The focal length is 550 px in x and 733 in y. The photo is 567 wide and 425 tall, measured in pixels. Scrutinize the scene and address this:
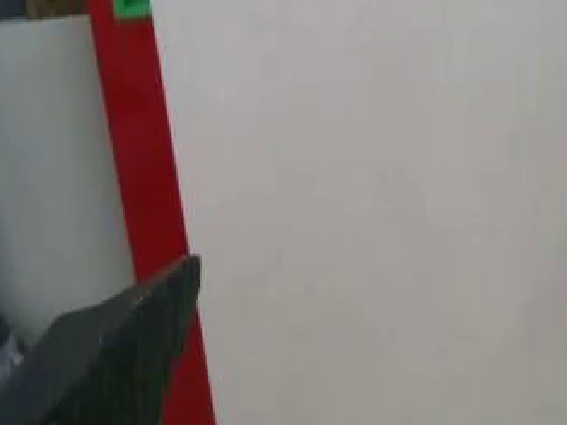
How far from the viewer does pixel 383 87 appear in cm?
47.3

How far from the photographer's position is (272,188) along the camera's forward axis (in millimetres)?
529

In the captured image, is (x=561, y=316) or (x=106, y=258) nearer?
(x=561, y=316)

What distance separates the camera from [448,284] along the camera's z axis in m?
0.489

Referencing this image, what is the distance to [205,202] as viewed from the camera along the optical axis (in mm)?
556

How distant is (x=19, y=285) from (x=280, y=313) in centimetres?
50.5

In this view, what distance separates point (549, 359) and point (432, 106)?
0.204 m

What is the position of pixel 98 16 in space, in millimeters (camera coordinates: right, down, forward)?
(-218, -175, 723)

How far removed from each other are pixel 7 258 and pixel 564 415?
781mm

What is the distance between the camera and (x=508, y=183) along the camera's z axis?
0.453 meters

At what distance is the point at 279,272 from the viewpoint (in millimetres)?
546

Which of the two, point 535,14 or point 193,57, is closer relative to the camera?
point 535,14

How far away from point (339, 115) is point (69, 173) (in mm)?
477

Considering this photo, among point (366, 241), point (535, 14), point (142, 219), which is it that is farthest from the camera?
point (142, 219)

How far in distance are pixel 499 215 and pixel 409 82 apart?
11.7cm

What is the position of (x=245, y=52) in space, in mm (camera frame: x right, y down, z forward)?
(-31, -105, 509)

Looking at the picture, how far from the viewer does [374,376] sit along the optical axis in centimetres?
53.5

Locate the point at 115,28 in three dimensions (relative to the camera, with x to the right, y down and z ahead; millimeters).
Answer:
(-196, -163, 716)

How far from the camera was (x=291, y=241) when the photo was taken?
53.5 cm

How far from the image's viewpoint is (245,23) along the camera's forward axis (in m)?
0.504

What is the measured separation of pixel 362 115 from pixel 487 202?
0.403ft

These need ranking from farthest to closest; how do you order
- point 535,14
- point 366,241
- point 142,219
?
point 142,219, point 366,241, point 535,14

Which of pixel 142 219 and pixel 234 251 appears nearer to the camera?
pixel 234 251
